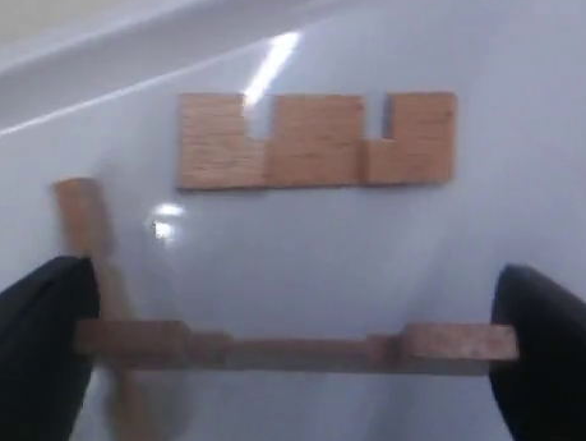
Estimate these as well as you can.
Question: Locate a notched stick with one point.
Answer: (318, 141)

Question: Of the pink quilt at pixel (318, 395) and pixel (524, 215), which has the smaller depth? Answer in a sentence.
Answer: No pink quilt in view, so I can't say.

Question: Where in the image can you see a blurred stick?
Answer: (86, 226)

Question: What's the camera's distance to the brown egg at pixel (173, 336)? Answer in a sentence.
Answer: I can't find the brown egg in this picture.

